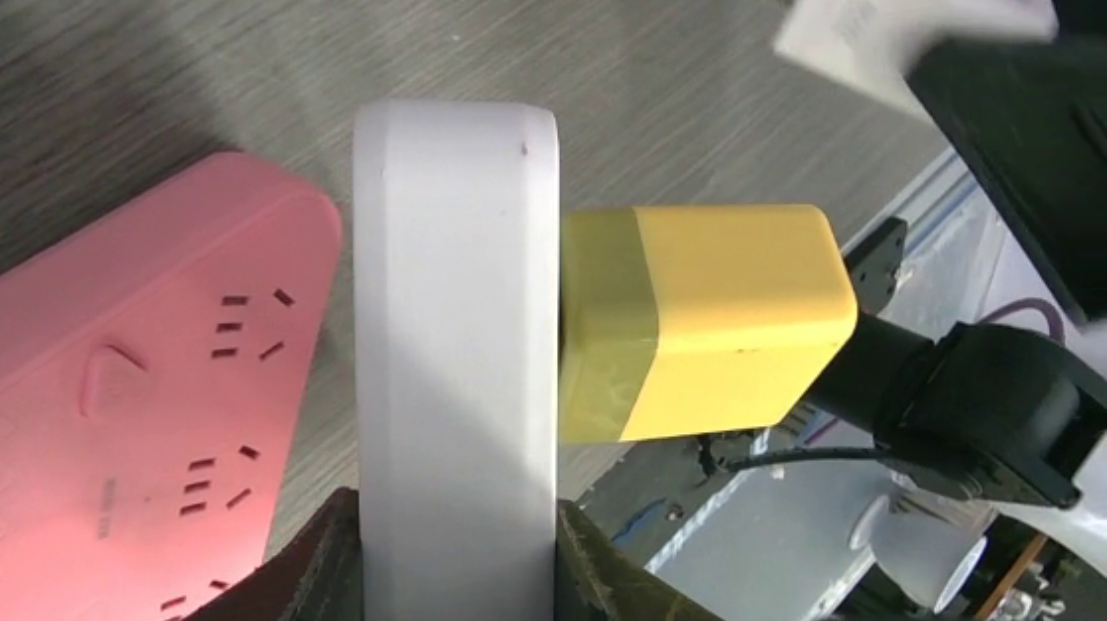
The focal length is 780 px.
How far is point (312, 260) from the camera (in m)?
0.186
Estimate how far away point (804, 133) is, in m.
0.370
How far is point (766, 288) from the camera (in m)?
0.120
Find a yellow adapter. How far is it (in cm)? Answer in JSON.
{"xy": [703, 312], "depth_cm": 11.8}
